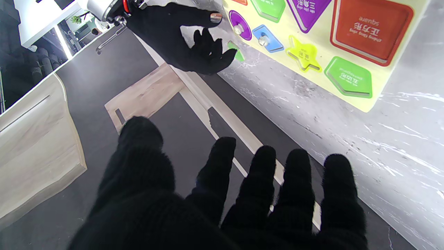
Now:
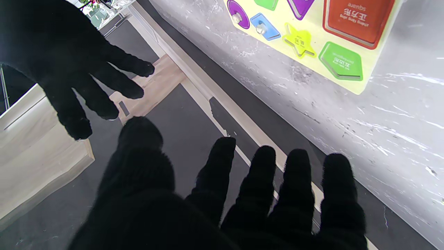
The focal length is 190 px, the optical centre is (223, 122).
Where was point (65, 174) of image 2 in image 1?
[55, 183]
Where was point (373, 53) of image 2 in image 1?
[384, 71]
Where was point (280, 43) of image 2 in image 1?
[283, 56]
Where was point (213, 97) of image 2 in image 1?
[211, 107]
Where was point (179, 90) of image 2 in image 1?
[178, 99]
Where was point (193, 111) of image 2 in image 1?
[191, 121]
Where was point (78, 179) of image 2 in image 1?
[69, 188]
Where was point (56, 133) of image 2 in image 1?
[48, 140]
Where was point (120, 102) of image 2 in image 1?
[117, 109]
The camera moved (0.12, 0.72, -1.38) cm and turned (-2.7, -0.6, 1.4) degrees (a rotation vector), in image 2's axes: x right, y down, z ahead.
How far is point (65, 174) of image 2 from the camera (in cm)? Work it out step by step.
Match in image 1: (55, 183)
Lens distortion: small
With the camera's turn undone = (55, 183) rotated by (2.7, 0.6, -1.4) degrees = (62, 177)
Shift in x = 62 - 65 = -3 px, too small to triangulate
Estimated depth ≈ 73.8 cm
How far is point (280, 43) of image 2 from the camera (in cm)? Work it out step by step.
Match in image 1: (283, 56)
Lens distortion: small
With the camera's turn undone = (283, 56) rotated by (2.7, 0.6, -1.4) degrees = (285, 44)
Shift in x = 285 - 280 = 5 px, too small to triangulate
Estimated depth ≈ 25.1 cm
